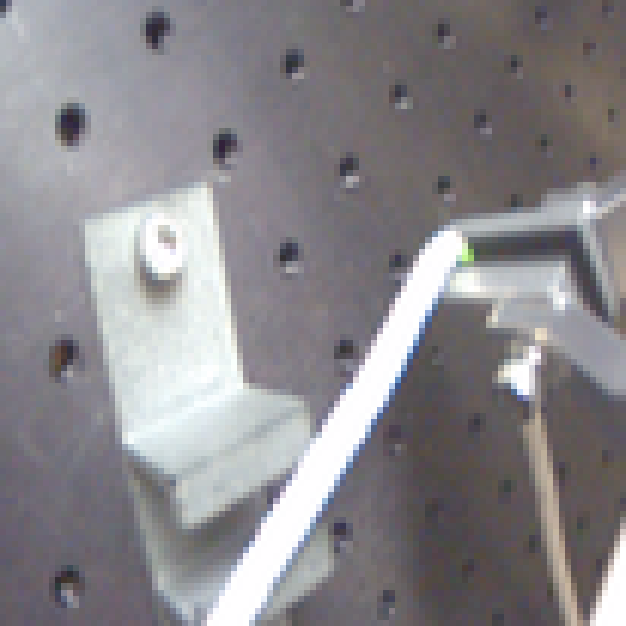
what is distance between the fixture at (173, 355) and pixel (21, 118)
I need it in m. Answer in JSON.
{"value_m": 0.049}

So how far away from us is pixel (21, 118) in this picture, in m? Answer in JSON.
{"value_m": 0.114}

For pixel (385, 27) and the fixture at (173, 355), how much farther from the camera is the first, in m? Answer in JSON.
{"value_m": 0.035}

